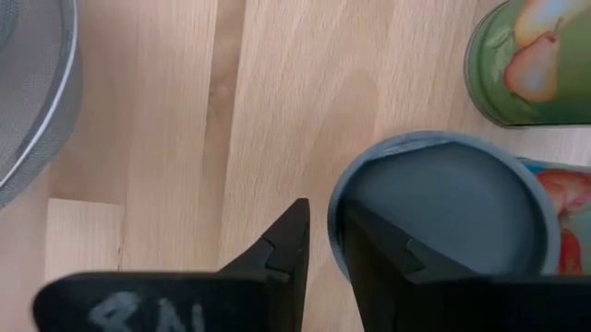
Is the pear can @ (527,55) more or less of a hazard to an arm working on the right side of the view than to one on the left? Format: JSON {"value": "more"}
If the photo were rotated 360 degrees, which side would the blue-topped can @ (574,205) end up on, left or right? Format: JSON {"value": "right"}
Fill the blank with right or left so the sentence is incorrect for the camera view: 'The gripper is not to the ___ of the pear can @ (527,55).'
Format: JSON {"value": "left"}
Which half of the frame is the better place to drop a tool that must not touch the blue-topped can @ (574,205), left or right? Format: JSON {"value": "left"}
